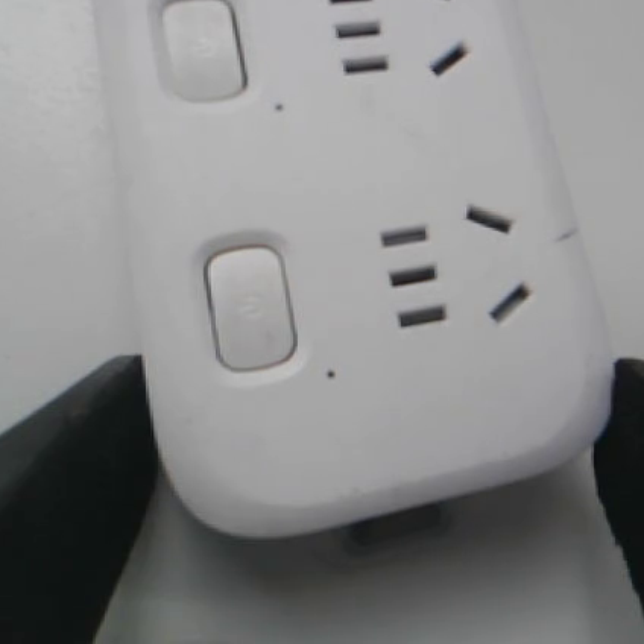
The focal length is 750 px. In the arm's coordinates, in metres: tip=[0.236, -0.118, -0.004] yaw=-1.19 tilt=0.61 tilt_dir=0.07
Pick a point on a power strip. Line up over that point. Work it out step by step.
Power strip: at (374, 336)
Going straight down, the gripper lands at: (384, 445)
Error right in the picture ≈ -0.007 m
Error up in the picture ≈ 0.015 m
Picture right, in the arm's axes = (cos(yaw), sin(yaw)) = (cos(-1.19), sin(-1.19)) = (0.372, -0.928)
Picture up, in the arm's axes = (-sin(yaw), cos(yaw)) = (0.928, 0.372)
Move = error right × picture right + error up × picture up = -0.007 × (0.372, -0.928) + 0.015 × (0.928, 0.372) = (0.011, 0.012) m
New position = tip + move = (0.236, -0.118) + (0.011, 0.012) = (0.247, -0.106) m
Distance to move = √(0.011² + 0.012²) = 0.016 m
Already lined up (within 0.02 m)? 0.016 < 0.02, so yes
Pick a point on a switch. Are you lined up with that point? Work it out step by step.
Switch: at (246, 278)
Going straight down, the gripper lands at: (384, 445)
Error right in the picture ≈ -0.025 m
Error up in the picture ≈ 0.022 m
Picture right, in the arm's axes = (cos(yaw), sin(yaw)) = (cos(-1.19), sin(-1.19)) = (0.372, -0.928)
Picture up, in the arm's axes = (-sin(yaw), cos(yaw)) = (0.928, 0.372)
Move = error right × picture right + error up × picture up = -0.025 × (0.372, -0.928) + 0.022 × (0.928, 0.372) = (0.011, 0.031) m
New position = tip + move = (0.236, -0.118) + (0.011, 0.031) = (0.247, -0.087) m
Distance to move = √(0.011² + 0.031²) = 0.033 m
Lined up (within 0.02 m)? 0.033 ≥ 0.02, so no
